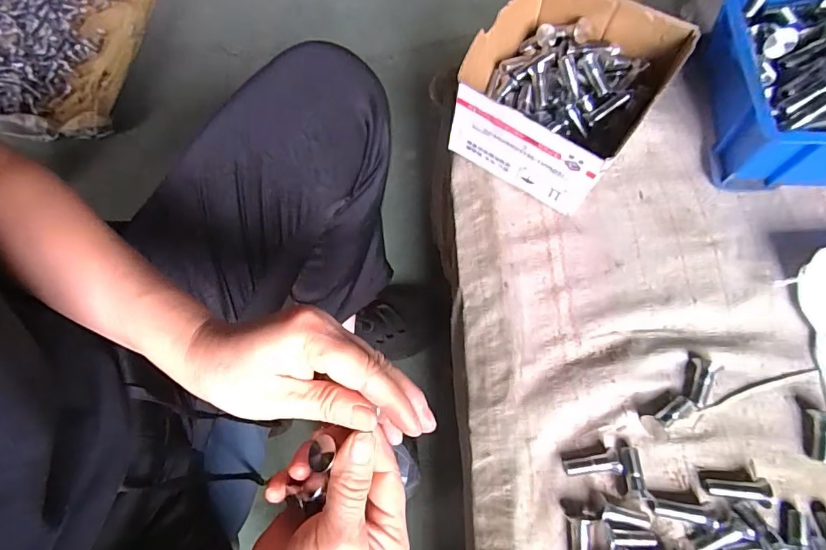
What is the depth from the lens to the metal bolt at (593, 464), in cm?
33.6
